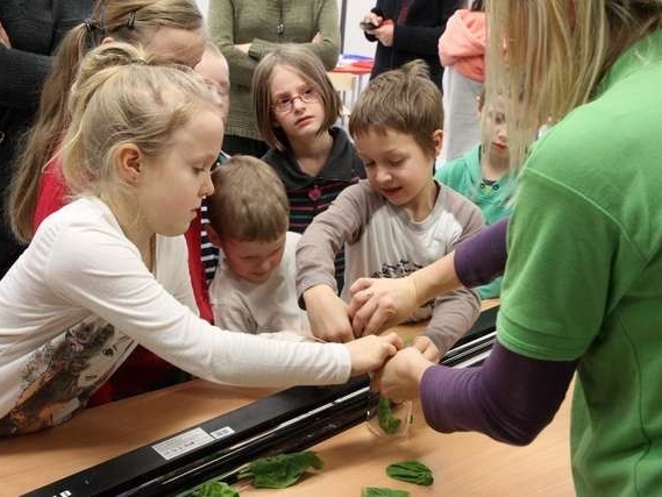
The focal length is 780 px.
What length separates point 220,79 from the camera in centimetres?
201

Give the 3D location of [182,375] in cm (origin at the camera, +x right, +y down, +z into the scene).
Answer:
(-31, 27, 164)

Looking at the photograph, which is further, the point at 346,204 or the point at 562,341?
the point at 346,204

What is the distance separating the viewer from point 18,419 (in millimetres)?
1276

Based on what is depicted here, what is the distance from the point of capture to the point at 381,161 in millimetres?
1684

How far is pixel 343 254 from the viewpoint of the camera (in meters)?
2.01

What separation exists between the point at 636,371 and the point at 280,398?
710 millimetres

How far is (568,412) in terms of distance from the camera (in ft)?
4.87

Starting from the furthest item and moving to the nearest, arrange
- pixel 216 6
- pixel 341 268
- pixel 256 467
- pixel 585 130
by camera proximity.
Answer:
1. pixel 216 6
2. pixel 341 268
3. pixel 256 467
4. pixel 585 130

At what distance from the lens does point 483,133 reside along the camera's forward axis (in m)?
1.23

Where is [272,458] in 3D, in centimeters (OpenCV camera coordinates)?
(-9, 33, 123)

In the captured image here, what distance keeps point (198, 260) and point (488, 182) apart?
907 millimetres

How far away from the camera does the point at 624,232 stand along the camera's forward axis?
69 centimetres

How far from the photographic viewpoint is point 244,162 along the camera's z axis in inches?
68.4

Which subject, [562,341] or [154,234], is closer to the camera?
[562,341]

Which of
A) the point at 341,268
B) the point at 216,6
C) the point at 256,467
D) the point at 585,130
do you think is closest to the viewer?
the point at 585,130

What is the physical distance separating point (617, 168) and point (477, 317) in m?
1.05

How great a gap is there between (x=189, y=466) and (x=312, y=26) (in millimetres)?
2412

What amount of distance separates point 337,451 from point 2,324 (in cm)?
58

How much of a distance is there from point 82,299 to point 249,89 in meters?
1.93

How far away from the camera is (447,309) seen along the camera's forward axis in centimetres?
161

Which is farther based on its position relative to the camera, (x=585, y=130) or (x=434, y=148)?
(x=434, y=148)

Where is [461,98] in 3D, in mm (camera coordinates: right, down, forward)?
(578, -666, 3478)
